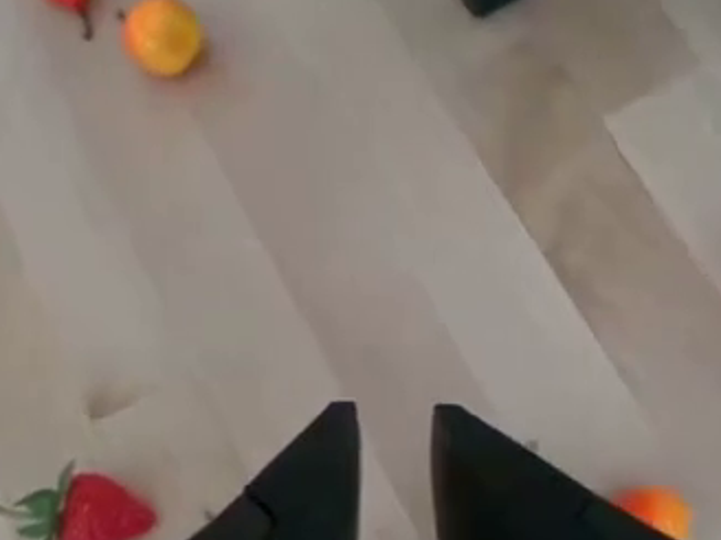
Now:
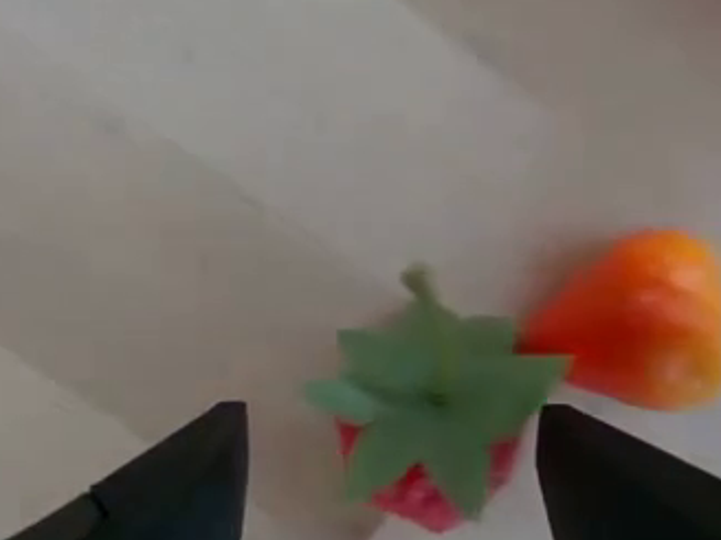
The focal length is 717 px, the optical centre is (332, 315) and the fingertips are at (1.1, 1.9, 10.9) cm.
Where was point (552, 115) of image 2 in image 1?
[650, 426]
